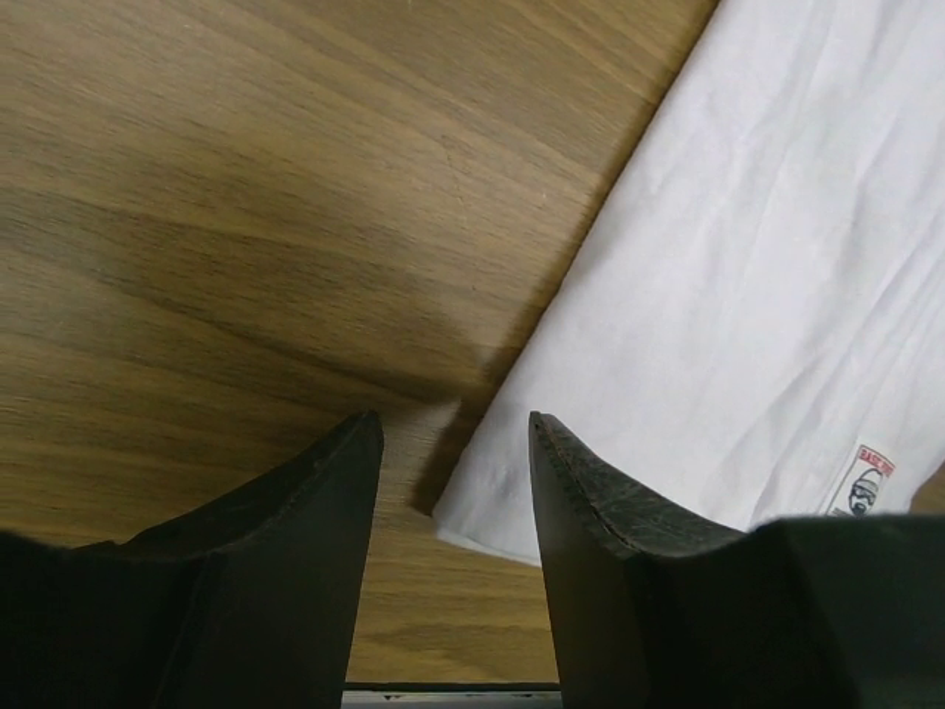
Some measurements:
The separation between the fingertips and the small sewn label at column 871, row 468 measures 0.212 m.
